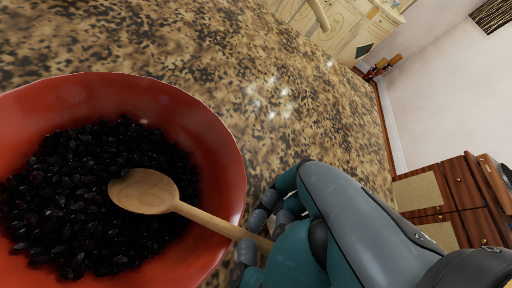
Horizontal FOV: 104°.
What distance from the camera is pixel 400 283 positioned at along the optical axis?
0.06 meters

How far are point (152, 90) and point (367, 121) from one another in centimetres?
57.9

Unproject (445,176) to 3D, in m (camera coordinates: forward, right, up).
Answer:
(1.520, 1.420, -0.244)

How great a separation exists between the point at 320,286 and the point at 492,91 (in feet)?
9.46

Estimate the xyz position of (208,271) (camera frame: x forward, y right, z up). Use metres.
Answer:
(0.167, -0.039, -0.105)

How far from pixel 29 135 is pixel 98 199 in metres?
0.08

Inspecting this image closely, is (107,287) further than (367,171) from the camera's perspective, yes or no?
No

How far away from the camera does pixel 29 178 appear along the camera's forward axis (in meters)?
0.17

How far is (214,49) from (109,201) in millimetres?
335

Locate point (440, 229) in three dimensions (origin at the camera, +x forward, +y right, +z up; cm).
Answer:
(138.6, 126.1, -58.4)

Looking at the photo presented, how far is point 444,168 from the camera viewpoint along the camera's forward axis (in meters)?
1.53

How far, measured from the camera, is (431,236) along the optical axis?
141.2 centimetres

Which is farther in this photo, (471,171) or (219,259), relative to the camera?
(471,171)

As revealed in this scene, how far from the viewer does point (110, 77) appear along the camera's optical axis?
205 millimetres

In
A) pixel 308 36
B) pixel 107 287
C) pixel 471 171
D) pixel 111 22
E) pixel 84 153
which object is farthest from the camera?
pixel 471 171

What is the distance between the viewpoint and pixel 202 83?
0.36 meters

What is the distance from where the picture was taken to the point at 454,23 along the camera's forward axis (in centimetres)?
255.5

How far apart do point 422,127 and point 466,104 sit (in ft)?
1.35

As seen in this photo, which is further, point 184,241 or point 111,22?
point 111,22

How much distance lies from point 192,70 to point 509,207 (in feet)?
6.13

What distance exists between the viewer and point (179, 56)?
0.36m

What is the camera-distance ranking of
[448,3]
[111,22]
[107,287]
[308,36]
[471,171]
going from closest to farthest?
[107,287] → [111,22] → [308,36] → [471,171] → [448,3]

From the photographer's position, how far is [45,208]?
175mm
